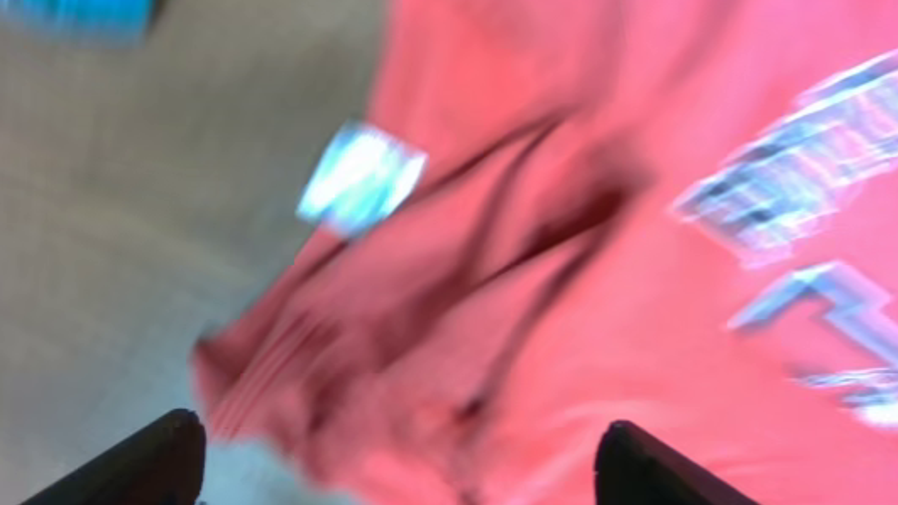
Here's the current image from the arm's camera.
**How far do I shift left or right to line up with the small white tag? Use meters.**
Left: 0.014m.

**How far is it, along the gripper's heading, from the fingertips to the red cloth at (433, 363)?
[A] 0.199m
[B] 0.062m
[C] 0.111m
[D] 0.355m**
C

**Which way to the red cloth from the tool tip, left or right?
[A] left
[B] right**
B

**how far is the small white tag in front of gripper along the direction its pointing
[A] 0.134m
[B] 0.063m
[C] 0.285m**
A

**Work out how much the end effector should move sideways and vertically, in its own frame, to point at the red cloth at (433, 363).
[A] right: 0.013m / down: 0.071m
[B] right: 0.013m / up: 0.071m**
A

